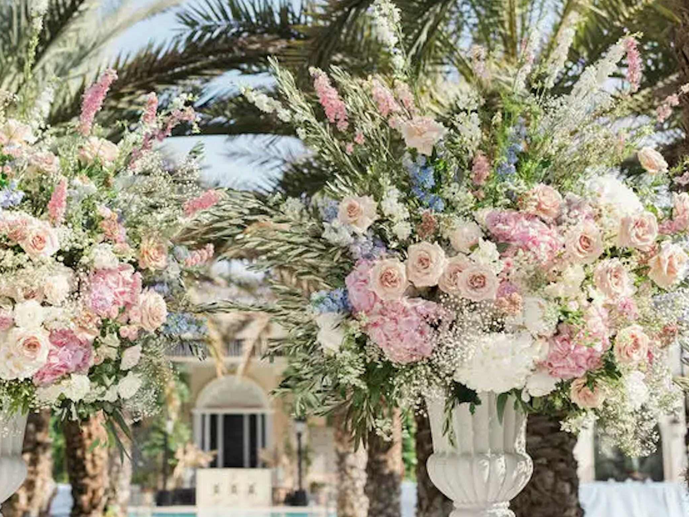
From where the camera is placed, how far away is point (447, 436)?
3.41 meters

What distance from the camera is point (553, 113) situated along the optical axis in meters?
3.41

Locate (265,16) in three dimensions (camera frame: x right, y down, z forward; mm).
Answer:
(-588, -1797, 7847)

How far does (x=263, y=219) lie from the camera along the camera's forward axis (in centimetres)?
363

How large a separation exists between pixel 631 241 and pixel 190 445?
3111 centimetres

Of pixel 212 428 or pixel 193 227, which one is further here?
pixel 212 428

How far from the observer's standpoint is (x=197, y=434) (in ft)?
118

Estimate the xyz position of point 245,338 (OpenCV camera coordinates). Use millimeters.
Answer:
(-2822, 2283, 30274)

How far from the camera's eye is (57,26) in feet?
26.4

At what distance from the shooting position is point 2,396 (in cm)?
319

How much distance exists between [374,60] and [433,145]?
5.00 m

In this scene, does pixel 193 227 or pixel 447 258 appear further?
pixel 193 227

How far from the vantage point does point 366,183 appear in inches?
137

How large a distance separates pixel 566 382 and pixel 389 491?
12.7 meters

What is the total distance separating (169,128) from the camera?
355 centimetres

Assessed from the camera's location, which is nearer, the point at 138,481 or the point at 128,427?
the point at 128,427

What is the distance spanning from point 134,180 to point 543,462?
4.74 m

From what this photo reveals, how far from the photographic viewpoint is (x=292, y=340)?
3538 millimetres

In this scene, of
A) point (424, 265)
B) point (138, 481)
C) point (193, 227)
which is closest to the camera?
point (424, 265)

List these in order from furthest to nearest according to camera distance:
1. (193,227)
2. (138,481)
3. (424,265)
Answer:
(138,481)
(193,227)
(424,265)

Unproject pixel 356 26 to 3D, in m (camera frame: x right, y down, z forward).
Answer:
(0.07, -1.50, 6.92)

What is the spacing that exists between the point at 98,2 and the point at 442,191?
6324 millimetres

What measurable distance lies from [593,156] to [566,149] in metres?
0.09
